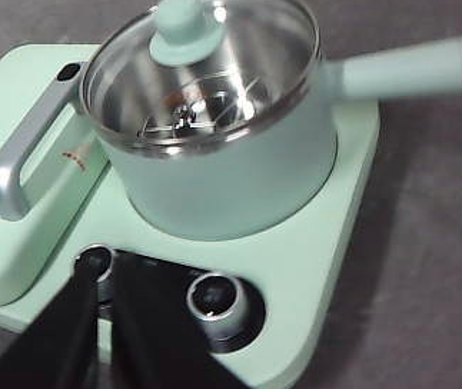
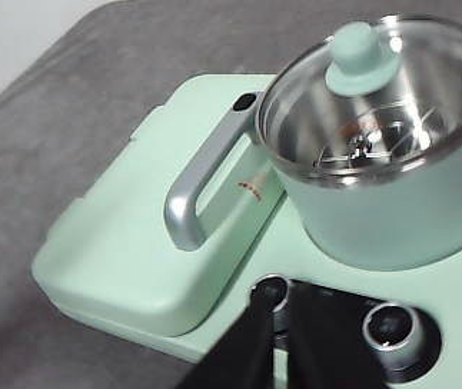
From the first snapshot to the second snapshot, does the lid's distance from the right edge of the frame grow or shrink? shrink
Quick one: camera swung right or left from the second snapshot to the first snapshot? right
